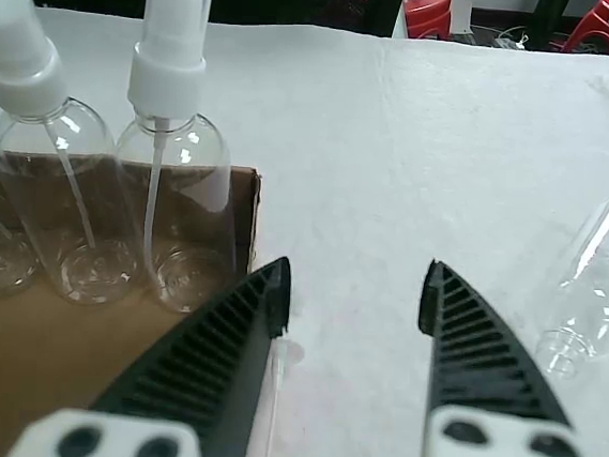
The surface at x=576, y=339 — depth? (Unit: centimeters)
24.3
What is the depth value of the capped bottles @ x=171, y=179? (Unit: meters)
0.162
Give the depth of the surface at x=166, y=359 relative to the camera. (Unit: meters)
0.096
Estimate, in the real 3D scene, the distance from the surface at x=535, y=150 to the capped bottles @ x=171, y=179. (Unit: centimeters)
29.7
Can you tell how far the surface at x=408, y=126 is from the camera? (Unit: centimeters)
36.5
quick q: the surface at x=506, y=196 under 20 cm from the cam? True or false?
False
